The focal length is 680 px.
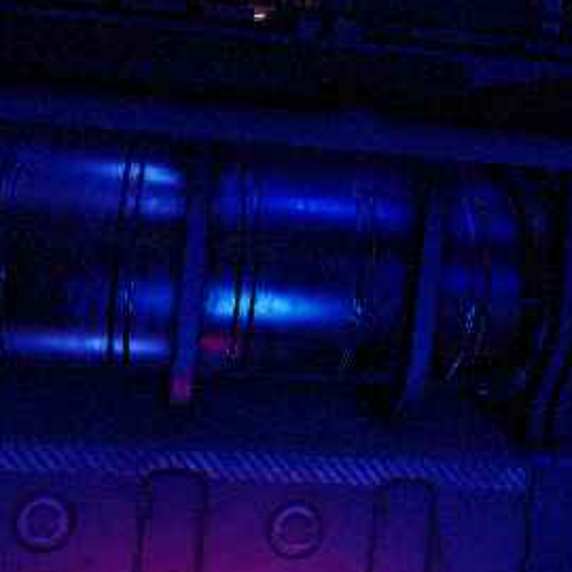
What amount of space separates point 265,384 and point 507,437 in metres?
1.81

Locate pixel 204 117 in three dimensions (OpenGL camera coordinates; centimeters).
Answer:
(-49, 101, -390)

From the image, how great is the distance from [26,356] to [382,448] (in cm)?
243

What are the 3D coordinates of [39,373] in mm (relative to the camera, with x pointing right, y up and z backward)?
(-1896, -622, -5394)

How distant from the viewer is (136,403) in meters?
5.07

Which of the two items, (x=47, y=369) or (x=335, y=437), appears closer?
(x=335, y=437)

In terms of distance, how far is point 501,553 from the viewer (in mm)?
5038

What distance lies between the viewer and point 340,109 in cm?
330

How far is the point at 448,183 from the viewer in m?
4.35

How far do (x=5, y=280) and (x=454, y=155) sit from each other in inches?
114

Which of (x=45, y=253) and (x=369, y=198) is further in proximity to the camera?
(x=369, y=198)

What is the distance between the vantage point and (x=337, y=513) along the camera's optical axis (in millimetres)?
4792

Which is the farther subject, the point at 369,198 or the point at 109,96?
the point at 369,198

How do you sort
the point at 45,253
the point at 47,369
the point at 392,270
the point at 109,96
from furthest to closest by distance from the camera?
the point at 47,369
the point at 392,270
the point at 45,253
the point at 109,96

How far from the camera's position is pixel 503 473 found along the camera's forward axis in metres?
4.92

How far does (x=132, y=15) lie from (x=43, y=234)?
148 cm

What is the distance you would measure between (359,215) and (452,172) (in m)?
0.69

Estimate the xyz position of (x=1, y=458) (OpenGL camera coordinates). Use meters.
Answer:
(-1.73, -0.99, -4.36)

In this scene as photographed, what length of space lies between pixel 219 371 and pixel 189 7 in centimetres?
490

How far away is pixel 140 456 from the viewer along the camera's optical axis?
177 inches

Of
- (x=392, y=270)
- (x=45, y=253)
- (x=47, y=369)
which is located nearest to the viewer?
(x=45, y=253)

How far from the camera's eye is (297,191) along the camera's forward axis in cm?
464

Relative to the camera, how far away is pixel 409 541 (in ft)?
16.1
